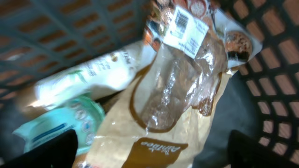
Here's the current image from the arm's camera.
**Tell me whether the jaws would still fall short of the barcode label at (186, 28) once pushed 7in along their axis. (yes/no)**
no

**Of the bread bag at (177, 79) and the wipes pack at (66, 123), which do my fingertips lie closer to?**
the bread bag

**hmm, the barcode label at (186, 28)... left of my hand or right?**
right

